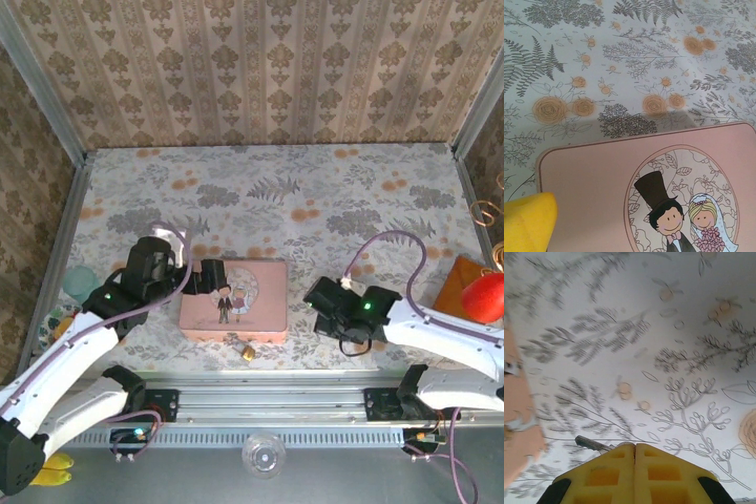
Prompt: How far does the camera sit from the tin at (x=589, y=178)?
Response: 6.6 inches

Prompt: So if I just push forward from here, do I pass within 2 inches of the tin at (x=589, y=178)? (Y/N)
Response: N

